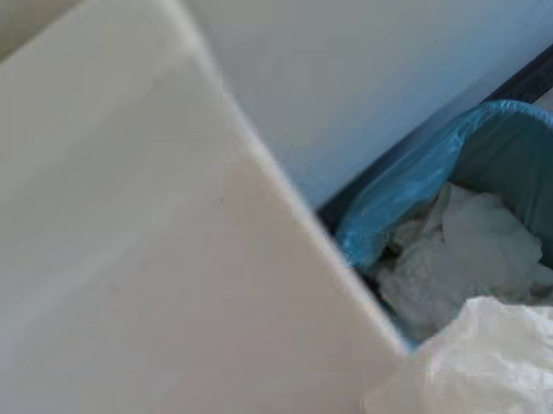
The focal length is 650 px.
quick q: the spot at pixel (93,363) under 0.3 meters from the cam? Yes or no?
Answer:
yes
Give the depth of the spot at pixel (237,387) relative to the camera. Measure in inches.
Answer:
6.7 inches
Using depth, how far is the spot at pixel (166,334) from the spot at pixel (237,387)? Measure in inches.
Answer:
0.9 inches
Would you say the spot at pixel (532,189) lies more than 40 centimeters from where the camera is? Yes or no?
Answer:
yes
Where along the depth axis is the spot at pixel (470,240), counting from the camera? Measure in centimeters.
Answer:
80.9 centimeters
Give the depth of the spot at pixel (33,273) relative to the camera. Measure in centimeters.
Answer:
17.3 centimeters
